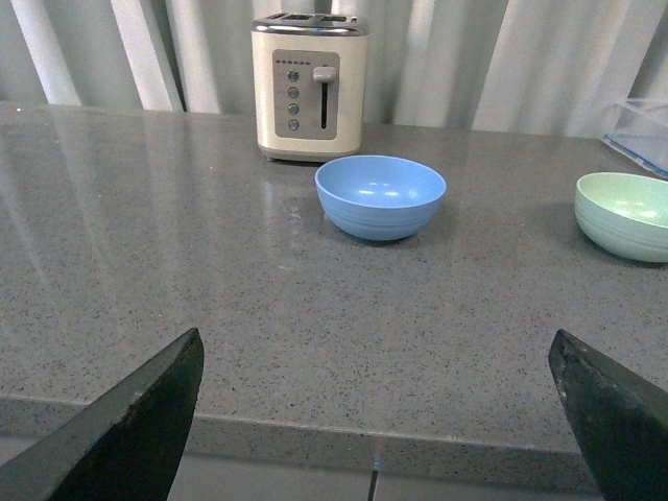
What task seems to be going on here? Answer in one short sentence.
The gripper seems to be getting ready to move or pick up one of the items on the counter.
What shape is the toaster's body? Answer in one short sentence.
It is an upright box with rounded corners.
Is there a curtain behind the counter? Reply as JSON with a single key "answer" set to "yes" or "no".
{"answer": "yes"}
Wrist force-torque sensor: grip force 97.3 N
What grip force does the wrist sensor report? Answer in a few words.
97.3 N
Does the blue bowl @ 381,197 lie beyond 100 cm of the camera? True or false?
false
